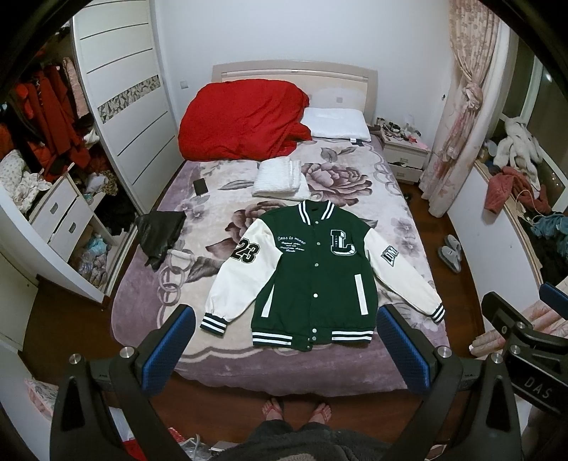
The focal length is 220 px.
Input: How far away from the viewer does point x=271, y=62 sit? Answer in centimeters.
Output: Approx. 139.3cm
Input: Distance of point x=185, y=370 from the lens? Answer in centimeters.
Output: Approx. 63.9cm
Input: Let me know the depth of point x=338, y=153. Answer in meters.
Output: Approx. 1.429m
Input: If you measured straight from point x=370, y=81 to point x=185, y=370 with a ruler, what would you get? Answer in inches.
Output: Approx. 91.4in
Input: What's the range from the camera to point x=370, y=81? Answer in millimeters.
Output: Approx. 1439mm
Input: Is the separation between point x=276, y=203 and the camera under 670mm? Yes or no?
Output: No
